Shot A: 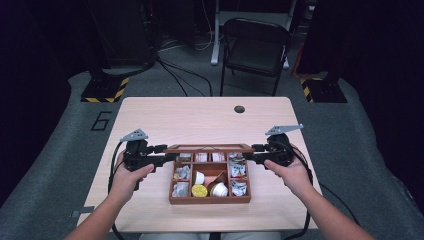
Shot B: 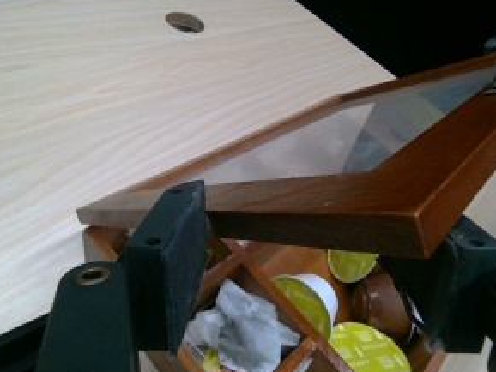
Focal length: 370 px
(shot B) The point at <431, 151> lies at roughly 96 millimetres from the camera.
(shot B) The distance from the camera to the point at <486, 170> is 87 millimetres.
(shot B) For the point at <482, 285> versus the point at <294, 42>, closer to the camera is the point at <482, 285>.
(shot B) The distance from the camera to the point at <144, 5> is 481 millimetres.
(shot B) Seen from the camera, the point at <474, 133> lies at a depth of 98 millimetres.
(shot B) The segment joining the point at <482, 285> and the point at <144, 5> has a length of 511 millimetres.
